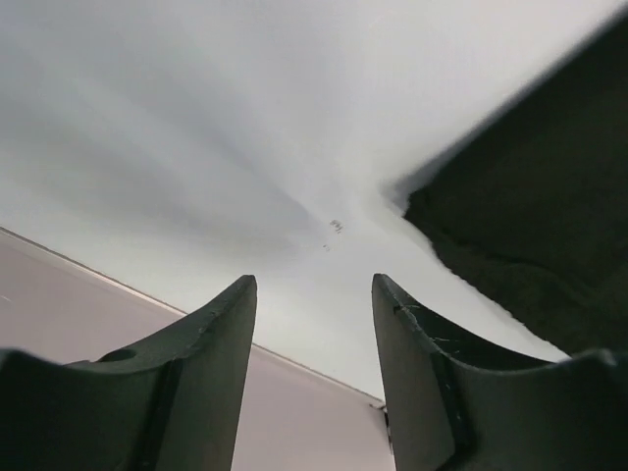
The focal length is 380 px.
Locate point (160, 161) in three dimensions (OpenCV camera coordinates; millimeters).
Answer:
(-61, -30, 148)

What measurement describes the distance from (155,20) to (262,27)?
0.104ft

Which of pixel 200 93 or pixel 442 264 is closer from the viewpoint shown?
pixel 200 93

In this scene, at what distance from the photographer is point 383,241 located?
18.5cm

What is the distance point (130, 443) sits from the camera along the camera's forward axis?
5.6 cm

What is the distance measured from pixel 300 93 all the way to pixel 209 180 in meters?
0.05

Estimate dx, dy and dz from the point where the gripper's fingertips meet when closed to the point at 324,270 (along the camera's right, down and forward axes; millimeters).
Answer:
(5, -1, 50)

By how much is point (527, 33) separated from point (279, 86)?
0.08m

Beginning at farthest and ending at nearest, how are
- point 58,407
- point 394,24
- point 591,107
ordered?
point 591,107
point 394,24
point 58,407

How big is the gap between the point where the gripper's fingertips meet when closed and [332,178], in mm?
44

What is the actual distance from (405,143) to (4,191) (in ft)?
0.54

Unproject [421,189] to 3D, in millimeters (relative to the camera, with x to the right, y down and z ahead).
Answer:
(44, -21, 162)

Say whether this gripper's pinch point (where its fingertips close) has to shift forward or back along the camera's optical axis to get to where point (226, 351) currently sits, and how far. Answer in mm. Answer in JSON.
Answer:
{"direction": "back", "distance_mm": 51}

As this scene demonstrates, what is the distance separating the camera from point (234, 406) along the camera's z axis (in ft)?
0.35

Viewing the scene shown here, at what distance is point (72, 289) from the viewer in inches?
8.93

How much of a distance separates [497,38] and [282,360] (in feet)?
0.74

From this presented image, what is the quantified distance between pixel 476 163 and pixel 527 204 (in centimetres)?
3.8

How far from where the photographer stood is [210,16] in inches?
4.45

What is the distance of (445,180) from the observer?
0.520ft

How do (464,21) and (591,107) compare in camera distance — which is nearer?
(464,21)

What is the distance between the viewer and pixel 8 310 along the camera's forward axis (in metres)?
0.21

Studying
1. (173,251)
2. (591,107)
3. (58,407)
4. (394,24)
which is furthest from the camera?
(173,251)

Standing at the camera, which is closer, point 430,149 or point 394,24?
point 394,24

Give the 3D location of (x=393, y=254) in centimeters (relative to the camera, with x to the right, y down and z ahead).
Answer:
(3.8, 0.8, 19.2)

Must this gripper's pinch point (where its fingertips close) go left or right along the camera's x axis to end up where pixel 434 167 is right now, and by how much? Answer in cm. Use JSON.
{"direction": "right", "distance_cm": 4.9}

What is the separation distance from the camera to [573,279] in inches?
8.41

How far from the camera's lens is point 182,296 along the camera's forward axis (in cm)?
21.4
